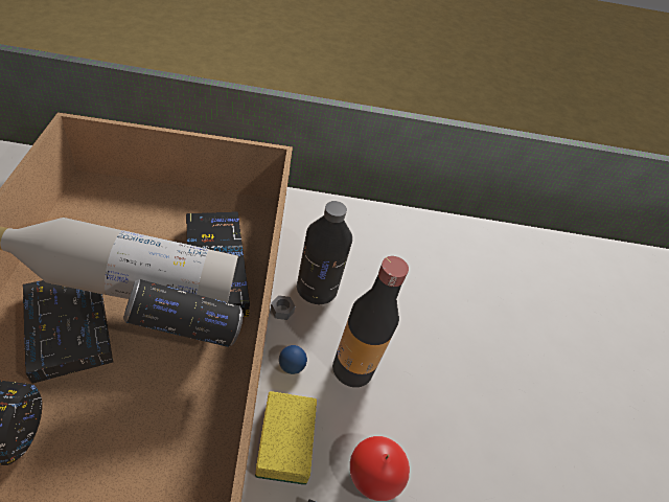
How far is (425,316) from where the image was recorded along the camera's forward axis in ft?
2.574

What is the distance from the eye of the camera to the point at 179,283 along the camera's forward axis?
0.598 meters

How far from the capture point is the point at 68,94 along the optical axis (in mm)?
914

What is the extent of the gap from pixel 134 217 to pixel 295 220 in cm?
28.3

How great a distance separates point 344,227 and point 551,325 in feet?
1.325

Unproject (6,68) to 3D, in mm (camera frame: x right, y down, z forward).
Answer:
(-626, -348, 878)

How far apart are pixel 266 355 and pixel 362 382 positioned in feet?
0.464

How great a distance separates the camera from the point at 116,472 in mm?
547

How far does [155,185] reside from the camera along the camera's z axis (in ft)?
2.863

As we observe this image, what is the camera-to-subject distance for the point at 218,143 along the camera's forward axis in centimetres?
81.3

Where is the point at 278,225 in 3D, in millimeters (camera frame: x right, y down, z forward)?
(-82, -37, 695)

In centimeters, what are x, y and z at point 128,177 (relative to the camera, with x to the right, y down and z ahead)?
(-38.5, -13.7, 87.2)

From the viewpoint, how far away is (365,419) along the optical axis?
2.131 ft

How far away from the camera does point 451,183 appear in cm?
103.0

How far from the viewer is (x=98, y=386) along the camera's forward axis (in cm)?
60.9
